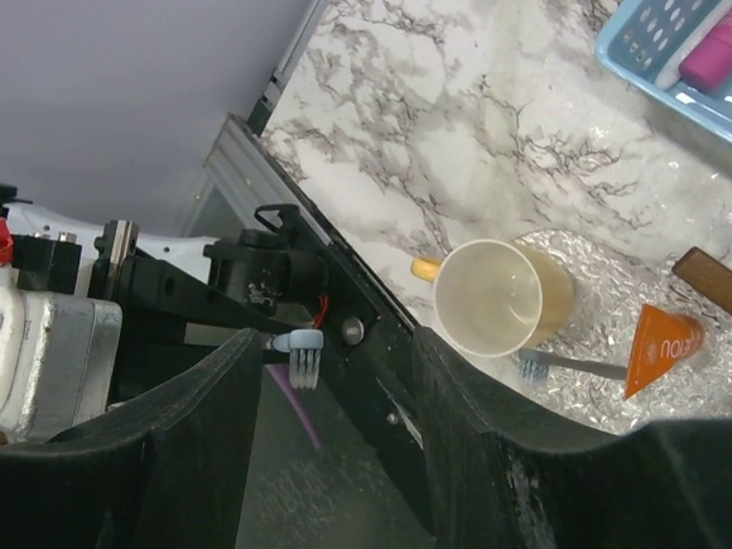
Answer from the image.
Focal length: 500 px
In camera coordinates, the spot at <226, 15> has a depth of 60.0 centimetres.
The distance from the camera to the spot at <237, 215> exceeds that to the spot at <362, 495> by 15.7 centimetres.
Looking at the spot at <405, 191> and the spot at <43, 182>, the camera sits closer to the spot at <405, 191>.
By my estimate, the spot at <407, 269> is 50.7 centimetres from the camera.
In camera coordinates, the spot at <461, 160> has a depth of 47.1 centimetres.
